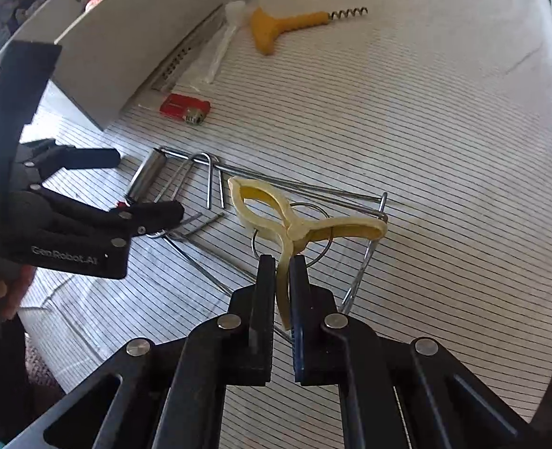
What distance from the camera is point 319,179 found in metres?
0.195

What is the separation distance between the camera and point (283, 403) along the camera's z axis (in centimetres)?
15.6

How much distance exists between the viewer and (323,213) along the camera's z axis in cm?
18.7

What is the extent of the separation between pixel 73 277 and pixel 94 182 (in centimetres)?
9.2

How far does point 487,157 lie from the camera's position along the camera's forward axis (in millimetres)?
171

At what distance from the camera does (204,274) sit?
6.82 inches

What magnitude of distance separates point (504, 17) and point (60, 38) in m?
0.470

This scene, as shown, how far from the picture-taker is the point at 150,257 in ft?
0.671

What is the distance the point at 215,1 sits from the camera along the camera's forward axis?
0.277 meters

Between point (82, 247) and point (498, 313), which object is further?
point (498, 313)

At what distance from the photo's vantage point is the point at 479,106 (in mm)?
184

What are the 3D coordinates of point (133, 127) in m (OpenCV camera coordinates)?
(-0.141, -0.091, 0.251)

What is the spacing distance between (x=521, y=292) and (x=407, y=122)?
0.492ft

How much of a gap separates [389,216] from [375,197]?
15 mm

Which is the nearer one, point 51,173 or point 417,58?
point 51,173

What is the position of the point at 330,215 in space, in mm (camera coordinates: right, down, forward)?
(35, -6, 186)

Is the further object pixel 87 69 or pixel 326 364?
pixel 87 69

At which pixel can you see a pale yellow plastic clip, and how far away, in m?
[300,225], 0.136 m
